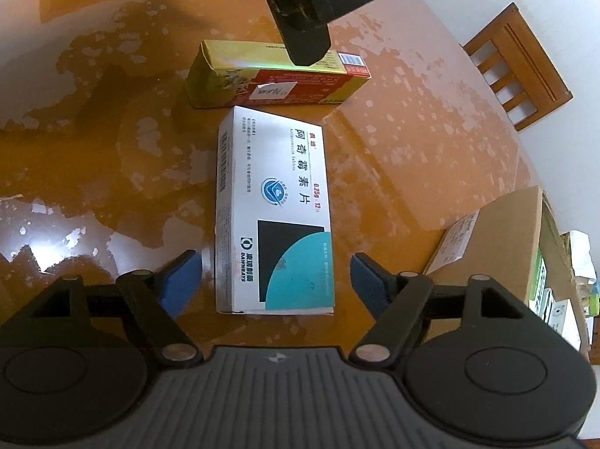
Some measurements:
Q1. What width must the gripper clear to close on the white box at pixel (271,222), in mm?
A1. 64 mm

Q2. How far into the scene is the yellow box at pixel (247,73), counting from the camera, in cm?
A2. 18.7 cm

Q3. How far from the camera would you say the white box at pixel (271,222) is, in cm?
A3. 17.1 cm

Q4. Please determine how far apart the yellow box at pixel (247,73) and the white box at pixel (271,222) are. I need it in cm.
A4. 8.8 cm

